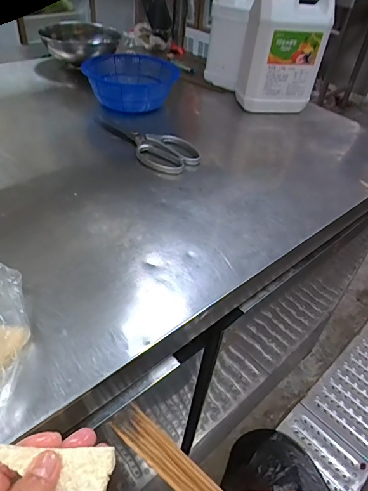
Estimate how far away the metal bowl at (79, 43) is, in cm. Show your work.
Edge pixels: (39, 35), (121, 35)
Physical span parallel to the image plane ≈ 19.5 cm
Span in the image = 121 - 39 = 82 px
Focal length ≈ 380 px
Depth = focal length * physical span / span in the image = 380 * 19.5 / 82 = 90.4 cm
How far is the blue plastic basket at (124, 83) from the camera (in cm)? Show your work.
Edge pixels: (82, 72), (180, 72)
Physical span parallel to the image plane ≈ 19.8 cm
Span in the image = 180 - 82 = 98 px
Depth = focal length * physical span / span in the image = 380 * 19.8 / 98 = 76.8 cm
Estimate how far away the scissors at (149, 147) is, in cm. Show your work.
Edge pixels: (103, 127), (196, 149)
Physical span parallel to the image plane ≈ 15.9 cm
Span in the image = sqrt((196 - 103)^2 + (149 - 127)^2) = 96 px
Depth = focal length * physical span / span in the image = 380 * 15.9 / 96 = 62.9 cm
